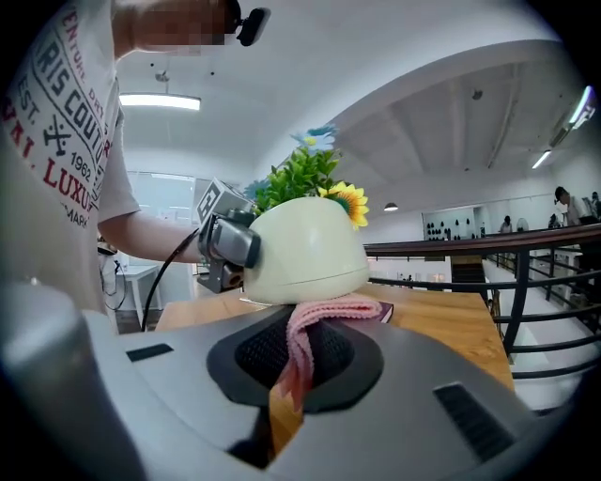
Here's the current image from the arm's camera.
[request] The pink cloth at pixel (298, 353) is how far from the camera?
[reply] 0.081 m
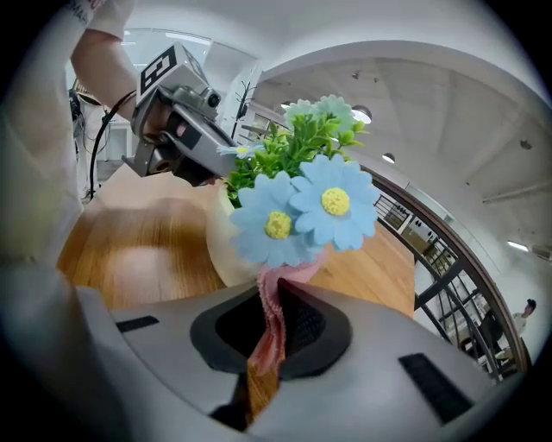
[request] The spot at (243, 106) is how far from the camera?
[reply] 1.906 m
